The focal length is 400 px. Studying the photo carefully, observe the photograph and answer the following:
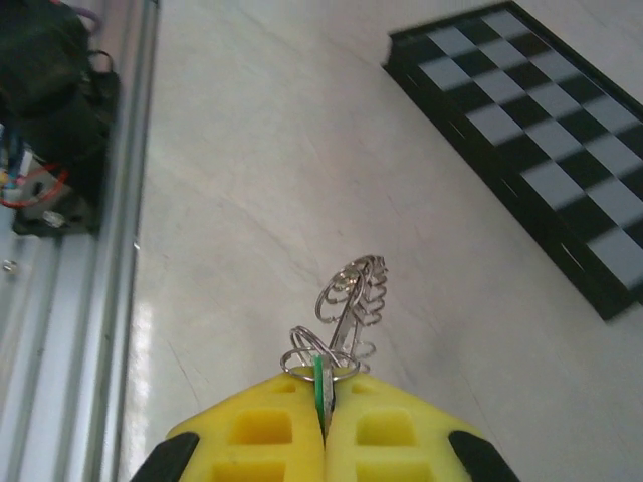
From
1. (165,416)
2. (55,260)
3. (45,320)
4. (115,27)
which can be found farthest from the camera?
(115,27)

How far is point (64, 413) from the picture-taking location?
0.895 ft

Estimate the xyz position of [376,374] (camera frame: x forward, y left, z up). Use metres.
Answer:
(0.297, -0.045, -0.099)

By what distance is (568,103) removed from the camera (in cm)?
39.7

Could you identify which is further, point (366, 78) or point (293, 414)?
point (366, 78)

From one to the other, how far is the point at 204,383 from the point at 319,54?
38.7 centimetres

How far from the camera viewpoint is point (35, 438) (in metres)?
0.26

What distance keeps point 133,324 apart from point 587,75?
0.51 metres

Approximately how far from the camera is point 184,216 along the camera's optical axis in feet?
1.16

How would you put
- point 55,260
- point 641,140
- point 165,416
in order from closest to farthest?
point 165,416 < point 55,260 < point 641,140

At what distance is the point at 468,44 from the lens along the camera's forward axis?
17.07 inches

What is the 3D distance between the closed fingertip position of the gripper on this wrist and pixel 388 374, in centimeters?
22.1

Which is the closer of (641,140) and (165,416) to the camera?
(165,416)

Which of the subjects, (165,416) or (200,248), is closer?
(165,416)

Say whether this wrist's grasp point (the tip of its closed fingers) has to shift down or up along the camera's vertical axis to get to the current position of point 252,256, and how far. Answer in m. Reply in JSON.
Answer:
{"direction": "up", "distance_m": 0.023}

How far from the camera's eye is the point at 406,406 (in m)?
0.07

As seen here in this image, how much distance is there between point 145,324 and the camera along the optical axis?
30.5cm

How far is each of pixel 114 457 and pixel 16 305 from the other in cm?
14.2

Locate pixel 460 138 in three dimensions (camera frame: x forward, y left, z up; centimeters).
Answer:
(39.6, -14.5, 10.5)

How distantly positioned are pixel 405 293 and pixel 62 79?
31.0cm

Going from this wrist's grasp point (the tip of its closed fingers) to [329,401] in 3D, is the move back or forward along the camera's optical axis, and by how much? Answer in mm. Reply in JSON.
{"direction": "back", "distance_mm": 19}

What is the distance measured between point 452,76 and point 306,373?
40.3cm

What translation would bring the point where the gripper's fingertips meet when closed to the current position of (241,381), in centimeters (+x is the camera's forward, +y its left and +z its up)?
(19.6, 5.7, -6.7)

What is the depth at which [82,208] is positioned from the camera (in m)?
0.34

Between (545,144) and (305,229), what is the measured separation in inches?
9.39

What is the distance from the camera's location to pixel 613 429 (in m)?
0.29

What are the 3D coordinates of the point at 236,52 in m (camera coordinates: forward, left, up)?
(0.467, 0.095, 0.226)
